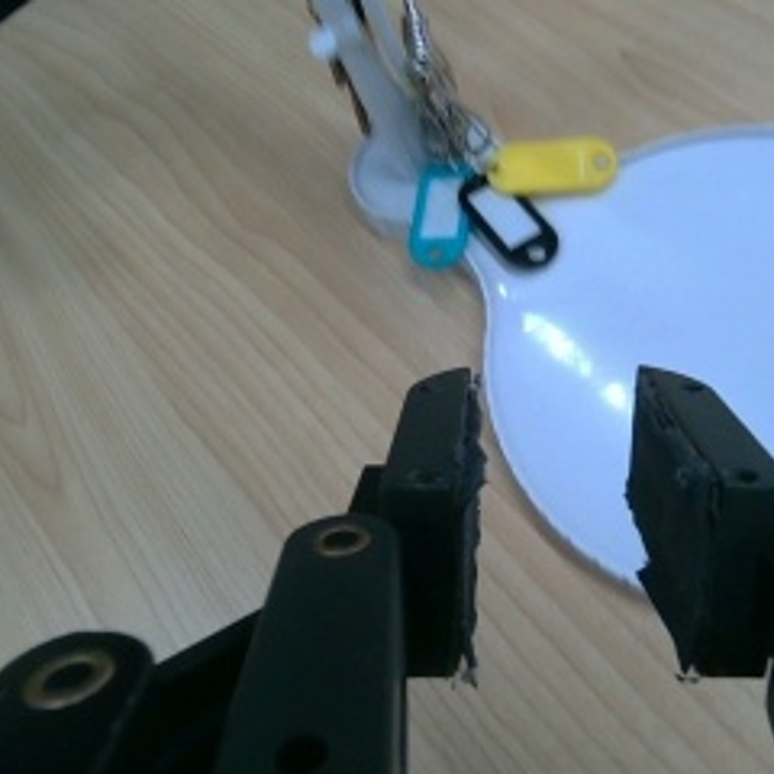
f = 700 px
Query: Which side border of the image, left or right, has less space between it and the yellow tag at x=556, y=162?
(1) right
(2) left
Result: (1) right
Query: For a narrow frame that holds only half the photo, left or right, which half should go in so the black tag at x=511, y=227 is included?
(1) left
(2) right
Result: (2) right
Query: From the viewpoint of someone looking out from the camera, is the black tag at x=511, y=227 on their right or left?
(1) left
(2) right
Result: (2) right
Query: With zero at the image's left edge, would a horizontal ruler reading at the yellow tag at x=556, y=162 exceed one at the teal tag at x=436, y=220?
(1) no
(2) yes
Result: (2) yes
